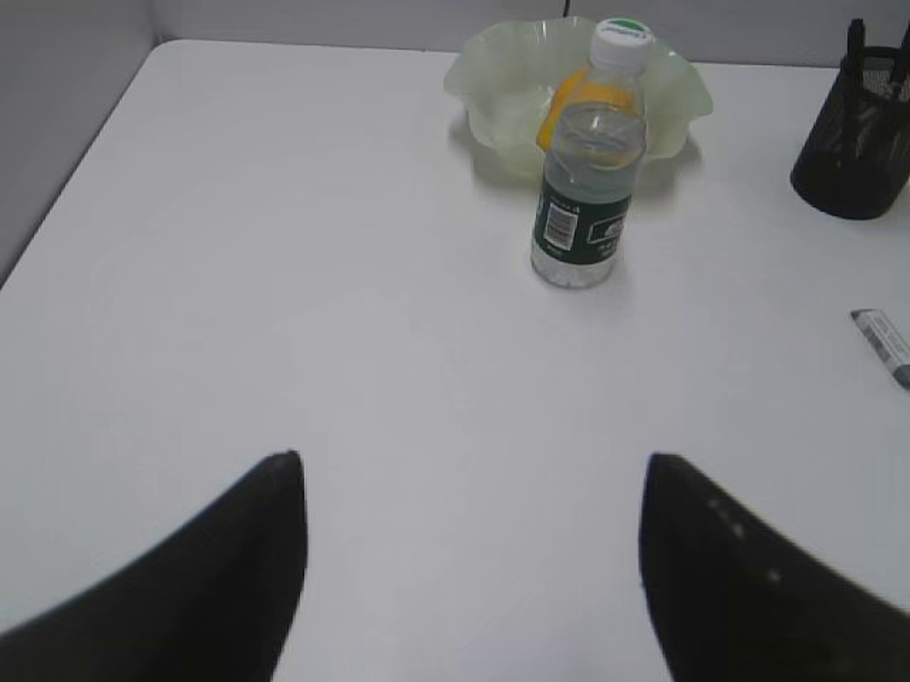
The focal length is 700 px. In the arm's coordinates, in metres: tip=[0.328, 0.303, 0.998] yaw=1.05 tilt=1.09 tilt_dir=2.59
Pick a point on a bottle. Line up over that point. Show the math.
Bottle: pixel (599, 142)
Going straight down, the gripper lands: below the image
Gap right in the image ≈ 0.086 m
Gap up in the image ≈ 0.288 m
Image right, in the arm's axes = (cos(yaw), sin(yaw)) = (cos(1.05), sin(1.05)) = (0.498, 0.867)
Image up, in the arm's axes = (-sin(yaw), cos(yaw)) = (-0.867, 0.498)
Move = gap right × image right + gap up × image up = 0.086 × (0.498, 0.867) + 0.288 × (-0.867, 0.498) = (-0.207, 0.218) m
Goal = tip + move = (0.328, 0.303) + (-0.207, 0.218) = (0.121, 0.521) m
Length of the move = √((-0.207)² + 0.218²) = 0.301 m
Lined up to begin with (within 0.02 m)? 0.301 ≥ 0.02, so no
